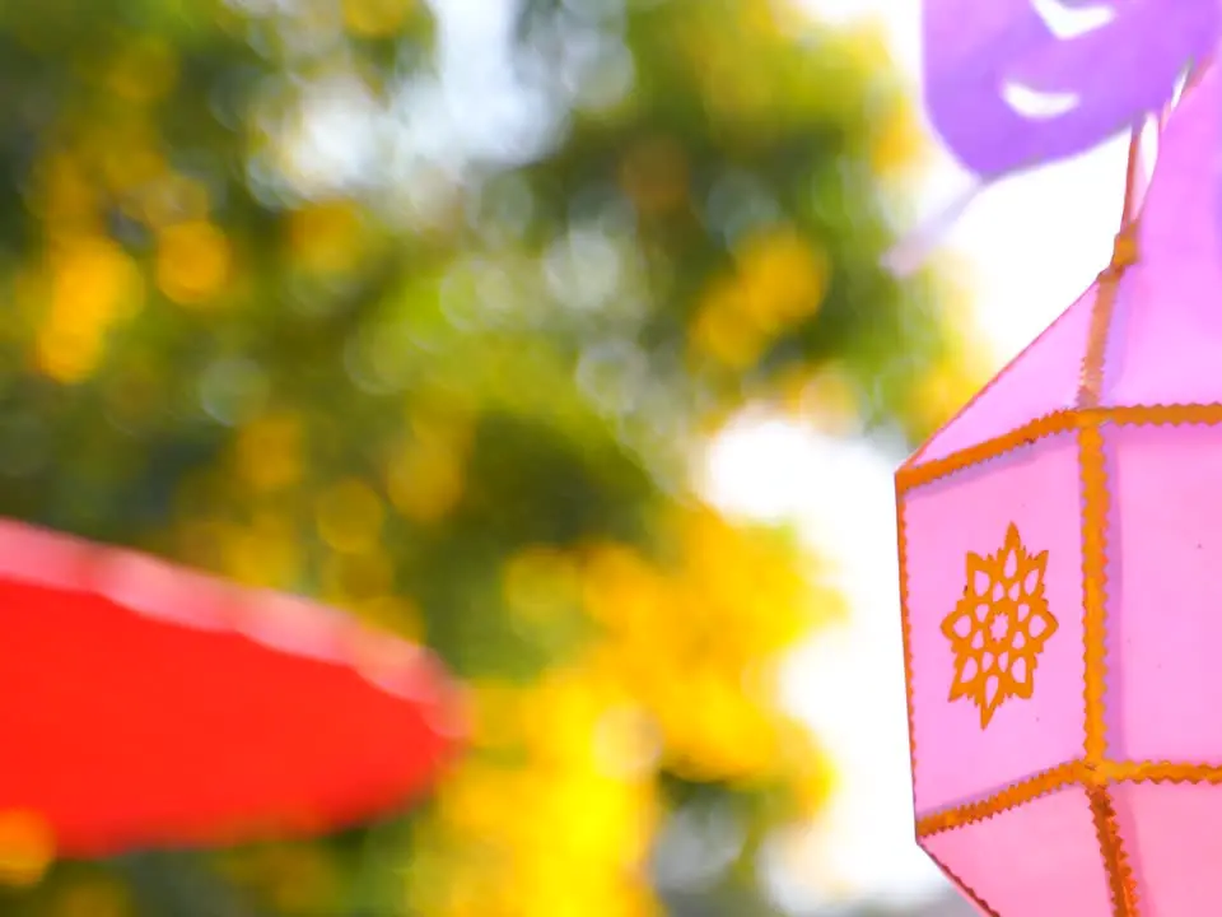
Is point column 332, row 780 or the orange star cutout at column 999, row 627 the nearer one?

The orange star cutout at column 999, row 627

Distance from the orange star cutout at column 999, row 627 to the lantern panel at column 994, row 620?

~0.2 centimeters

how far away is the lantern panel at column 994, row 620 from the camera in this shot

~89.1 centimeters

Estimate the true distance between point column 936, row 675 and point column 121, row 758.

~26.7 centimeters

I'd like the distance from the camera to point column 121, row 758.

~101.8 centimeters

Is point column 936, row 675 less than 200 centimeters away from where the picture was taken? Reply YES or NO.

YES

